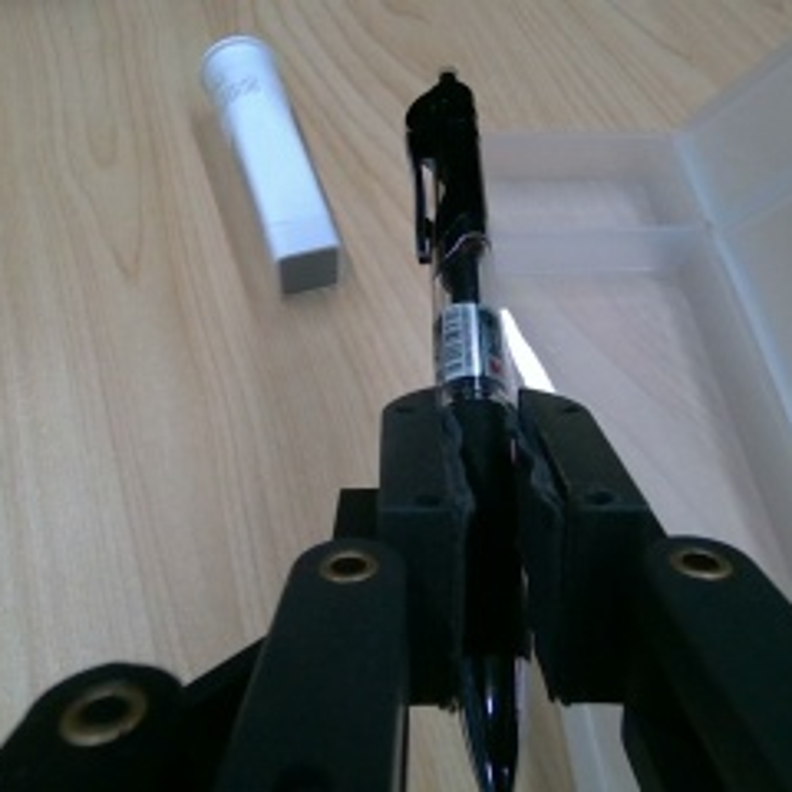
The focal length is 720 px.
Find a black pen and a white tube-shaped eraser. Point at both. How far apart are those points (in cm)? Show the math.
Black pen: pixel (460, 282), depth ≈ 11.0 cm
White tube-shaped eraser: pixel (265, 156), depth ≈ 21.2 cm
Difference in the image plane ≈ 7.4 cm
Depth difference = 21.2 - 11.0 = 10.2 cm
Total distance = sqrt(difference in the image plane^2 + depth difference^2) = sqrt(7.4^2 + 10.2^2) = 12.6 cm
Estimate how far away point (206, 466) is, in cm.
18.5
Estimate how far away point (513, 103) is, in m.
0.267
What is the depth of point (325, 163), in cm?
24.3
